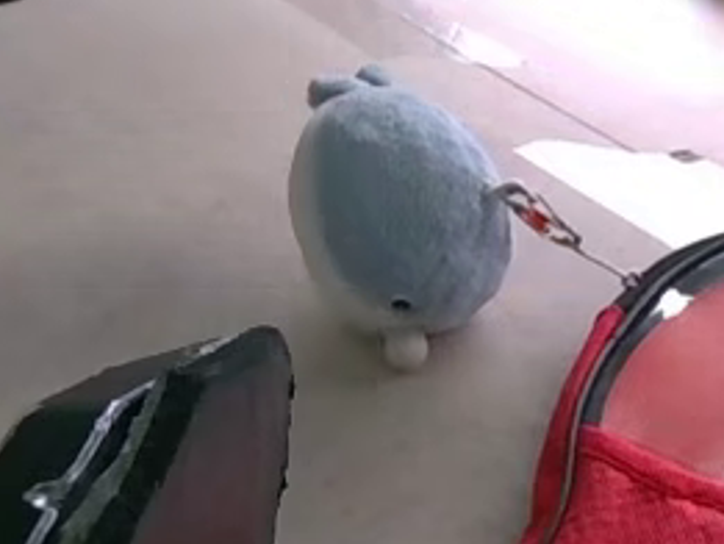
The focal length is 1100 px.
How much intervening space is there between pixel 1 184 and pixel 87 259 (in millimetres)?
70

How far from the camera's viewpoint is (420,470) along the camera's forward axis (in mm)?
285

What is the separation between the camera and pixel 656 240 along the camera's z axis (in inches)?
14.32

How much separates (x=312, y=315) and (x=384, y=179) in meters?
0.052

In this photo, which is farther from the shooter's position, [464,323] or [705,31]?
[705,31]

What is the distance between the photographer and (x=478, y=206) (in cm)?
32.1

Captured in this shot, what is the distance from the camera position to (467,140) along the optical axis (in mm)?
324

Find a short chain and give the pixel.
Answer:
(547,228)

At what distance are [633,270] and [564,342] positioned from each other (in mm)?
46

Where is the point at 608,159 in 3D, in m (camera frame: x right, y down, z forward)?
(0.096, -0.044, 0.415)

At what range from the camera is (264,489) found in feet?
0.308

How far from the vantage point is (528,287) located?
34.0 cm

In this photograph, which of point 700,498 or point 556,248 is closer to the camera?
point 700,498

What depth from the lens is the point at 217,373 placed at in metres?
0.085

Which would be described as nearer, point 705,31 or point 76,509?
point 76,509

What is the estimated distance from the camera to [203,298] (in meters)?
0.357

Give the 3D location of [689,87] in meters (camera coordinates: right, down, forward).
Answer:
(0.145, -0.082, 0.470)

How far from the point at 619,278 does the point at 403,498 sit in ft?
0.363
